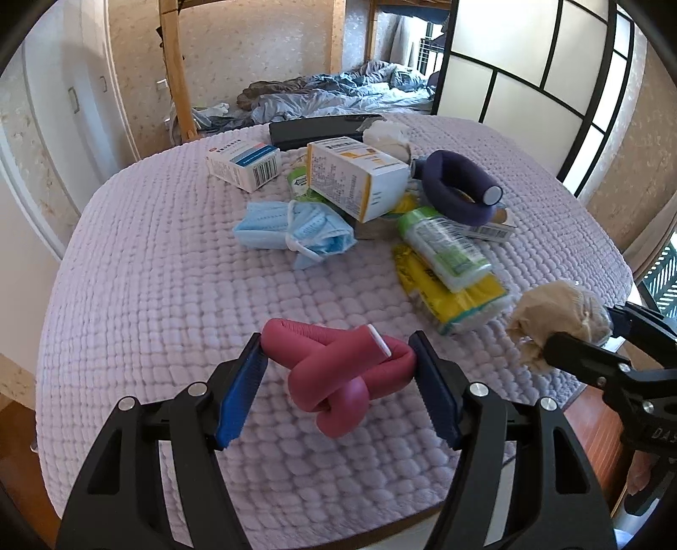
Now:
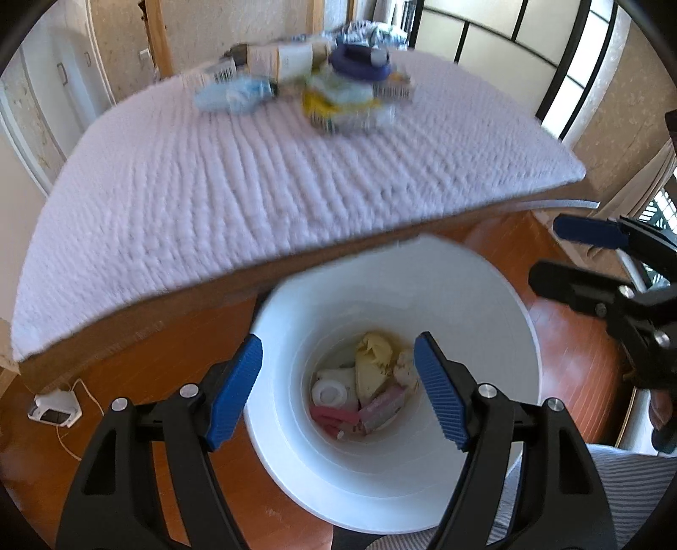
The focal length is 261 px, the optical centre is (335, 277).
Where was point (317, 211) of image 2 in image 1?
[442, 468]
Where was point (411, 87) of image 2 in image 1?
[508, 223]
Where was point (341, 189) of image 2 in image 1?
hidden
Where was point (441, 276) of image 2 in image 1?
hidden
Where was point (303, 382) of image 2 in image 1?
hidden
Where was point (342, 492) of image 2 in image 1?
out of view
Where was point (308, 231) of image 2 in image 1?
[433, 492]
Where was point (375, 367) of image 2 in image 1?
hidden
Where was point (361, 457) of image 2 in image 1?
out of view
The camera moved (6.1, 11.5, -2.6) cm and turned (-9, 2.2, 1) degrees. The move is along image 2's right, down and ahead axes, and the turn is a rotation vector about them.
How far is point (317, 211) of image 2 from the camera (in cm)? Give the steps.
In image 1: (442, 468)
Lens distortion: too large to triangulate
Estimated depth ≈ 13.9 cm
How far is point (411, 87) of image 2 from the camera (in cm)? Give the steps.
In image 1: (508, 223)
Lens distortion: too large to triangulate
Estimated depth ≈ 20.0 cm
